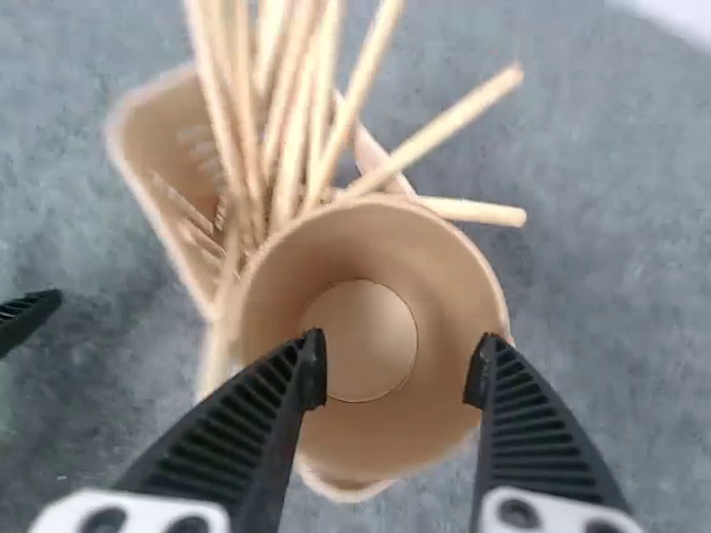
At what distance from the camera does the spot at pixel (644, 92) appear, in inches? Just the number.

14.2

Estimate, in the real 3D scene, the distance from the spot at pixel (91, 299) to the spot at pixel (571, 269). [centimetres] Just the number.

30.5

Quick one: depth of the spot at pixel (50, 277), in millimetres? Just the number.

315

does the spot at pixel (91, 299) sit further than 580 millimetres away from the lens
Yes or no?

No

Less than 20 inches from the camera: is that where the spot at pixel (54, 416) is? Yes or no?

Yes

